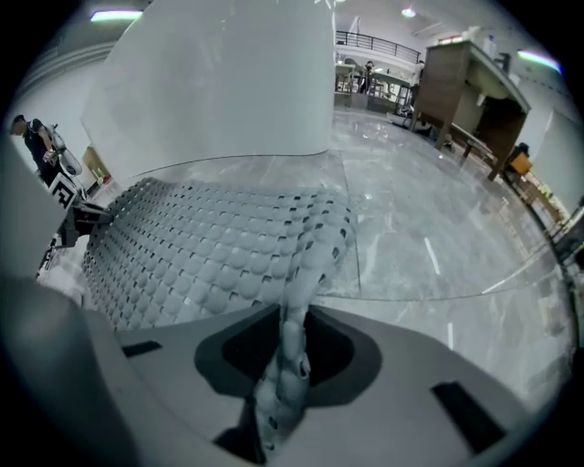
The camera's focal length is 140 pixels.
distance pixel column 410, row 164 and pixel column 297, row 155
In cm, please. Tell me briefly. About 37.0 cm apart.
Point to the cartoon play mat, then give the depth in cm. I can't spot any cartoon play mat.
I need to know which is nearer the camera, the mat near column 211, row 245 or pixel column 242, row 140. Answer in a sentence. I'd say the mat near column 211, row 245.
